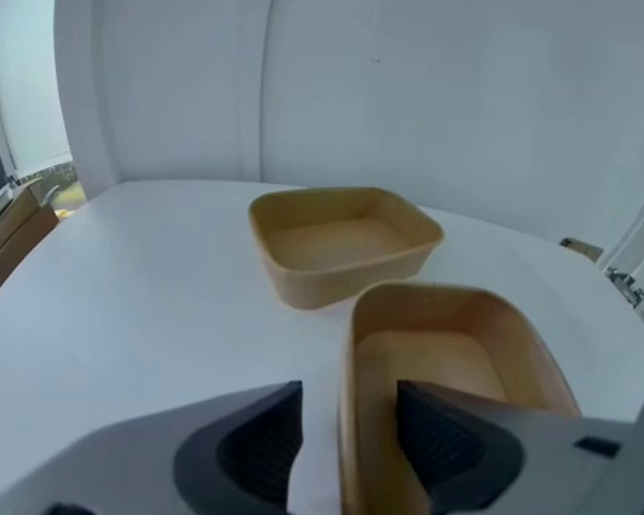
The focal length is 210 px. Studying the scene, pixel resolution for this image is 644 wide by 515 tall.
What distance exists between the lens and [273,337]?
152mm

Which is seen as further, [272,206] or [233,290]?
[272,206]

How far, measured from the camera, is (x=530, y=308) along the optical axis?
0.618 ft

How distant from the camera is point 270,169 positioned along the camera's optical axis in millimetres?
381

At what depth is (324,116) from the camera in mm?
327

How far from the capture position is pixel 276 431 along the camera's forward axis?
6.4cm

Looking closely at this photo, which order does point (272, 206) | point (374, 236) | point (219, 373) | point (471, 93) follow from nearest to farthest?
point (219, 373), point (272, 206), point (374, 236), point (471, 93)

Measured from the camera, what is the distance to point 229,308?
0.548 feet

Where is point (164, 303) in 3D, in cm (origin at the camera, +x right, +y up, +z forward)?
(-13.5, -3.6, 16.5)

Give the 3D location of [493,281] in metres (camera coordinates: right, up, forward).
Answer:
(0.215, -0.027, 0.219)

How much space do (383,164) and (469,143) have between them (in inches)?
7.21

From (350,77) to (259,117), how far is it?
0.16 m

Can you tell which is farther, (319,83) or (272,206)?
(319,83)

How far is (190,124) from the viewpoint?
0.32 m

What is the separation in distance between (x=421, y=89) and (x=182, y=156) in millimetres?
427

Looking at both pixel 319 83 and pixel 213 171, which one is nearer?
pixel 319 83

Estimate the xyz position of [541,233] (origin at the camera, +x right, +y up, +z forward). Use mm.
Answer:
(666, 94, 461)

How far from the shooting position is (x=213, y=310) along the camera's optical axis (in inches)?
6.50

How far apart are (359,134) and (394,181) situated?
114 millimetres

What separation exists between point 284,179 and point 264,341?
1.051ft

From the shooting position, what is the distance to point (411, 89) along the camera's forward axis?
294mm

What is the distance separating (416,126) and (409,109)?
33 mm

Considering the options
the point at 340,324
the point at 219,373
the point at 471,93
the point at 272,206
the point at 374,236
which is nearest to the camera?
the point at 219,373
